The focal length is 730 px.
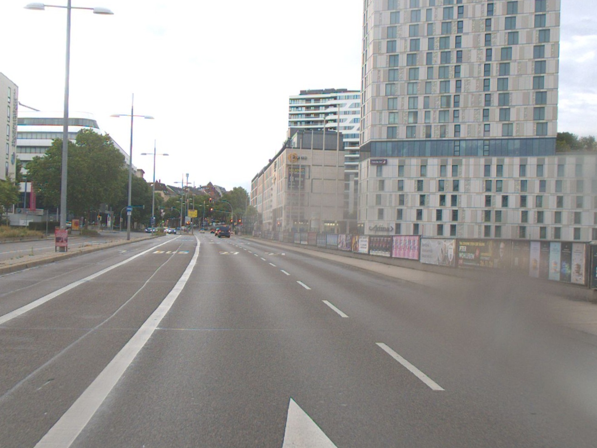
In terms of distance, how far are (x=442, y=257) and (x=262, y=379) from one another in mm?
18535

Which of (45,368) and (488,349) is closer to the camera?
(45,368)

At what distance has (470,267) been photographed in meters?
22.8

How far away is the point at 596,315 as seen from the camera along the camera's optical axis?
1263 centimetres

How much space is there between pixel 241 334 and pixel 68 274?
548 inches

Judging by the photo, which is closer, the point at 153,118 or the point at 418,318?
the point at 418,318

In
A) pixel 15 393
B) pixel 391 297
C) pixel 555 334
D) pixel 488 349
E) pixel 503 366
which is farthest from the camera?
pixel 391 297

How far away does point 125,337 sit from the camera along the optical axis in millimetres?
10130

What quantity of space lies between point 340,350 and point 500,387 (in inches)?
99.8

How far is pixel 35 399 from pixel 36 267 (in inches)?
810

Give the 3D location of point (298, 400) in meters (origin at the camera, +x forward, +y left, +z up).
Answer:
(6.61, 0.00, -1.52)

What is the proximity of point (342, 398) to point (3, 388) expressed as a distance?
10.6ft

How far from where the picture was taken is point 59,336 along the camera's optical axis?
10.0 m

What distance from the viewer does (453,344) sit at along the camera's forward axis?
1000 centimetres

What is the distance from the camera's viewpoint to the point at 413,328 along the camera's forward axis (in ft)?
38.2

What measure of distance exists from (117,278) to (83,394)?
1515 centimetres

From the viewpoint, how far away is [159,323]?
1171 cm

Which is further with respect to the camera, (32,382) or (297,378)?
(297,378)

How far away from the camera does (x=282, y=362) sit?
27.8 ft

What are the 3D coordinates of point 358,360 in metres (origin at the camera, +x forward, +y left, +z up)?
(8.72, -0.70, -1.54)

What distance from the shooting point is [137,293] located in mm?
16906

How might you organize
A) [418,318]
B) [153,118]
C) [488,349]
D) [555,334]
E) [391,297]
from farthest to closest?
[153,118]
[391,297]
[418,318]
[555,334]
[488,349]

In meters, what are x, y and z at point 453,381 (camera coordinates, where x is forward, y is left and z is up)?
(7.60, -1.59, -1.54)
